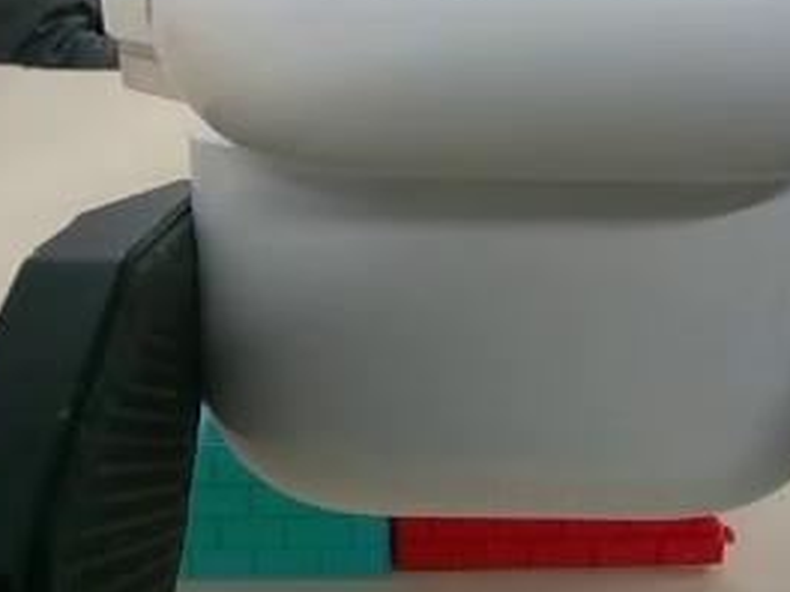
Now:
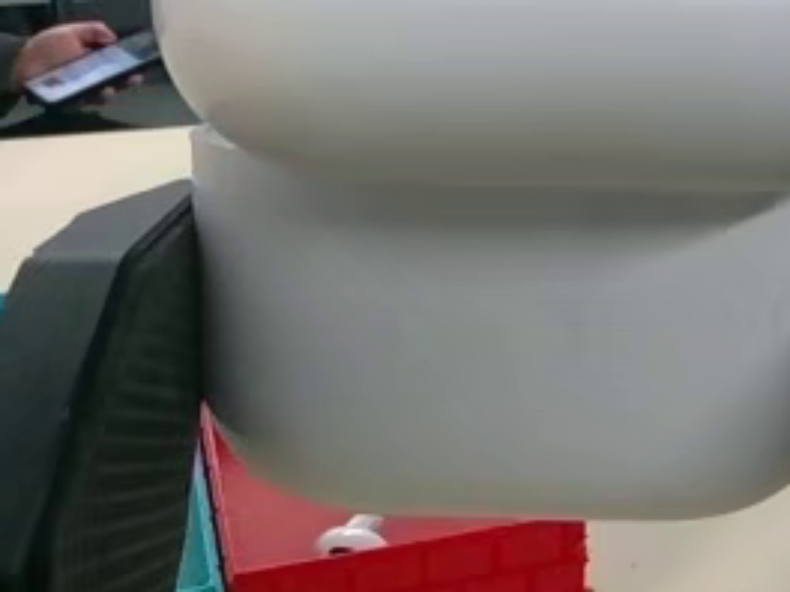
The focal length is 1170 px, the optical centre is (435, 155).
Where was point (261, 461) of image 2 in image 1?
on the gripper
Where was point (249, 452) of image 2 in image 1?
on the gripper
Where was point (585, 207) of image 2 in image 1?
moved
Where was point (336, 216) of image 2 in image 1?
moved
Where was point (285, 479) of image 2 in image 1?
on the gripper
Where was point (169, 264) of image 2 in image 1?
on the gripper
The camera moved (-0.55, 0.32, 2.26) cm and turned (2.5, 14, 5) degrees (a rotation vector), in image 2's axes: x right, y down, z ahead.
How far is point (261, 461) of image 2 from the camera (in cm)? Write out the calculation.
In image 1: it moves with the camera, so can't triangulate
Depth by eye ≈ 9.3 cm
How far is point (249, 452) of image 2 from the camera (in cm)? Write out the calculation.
In image 1: it moves with the camera, so can't triangulate
Depth by eye ≈ 9.4 cm
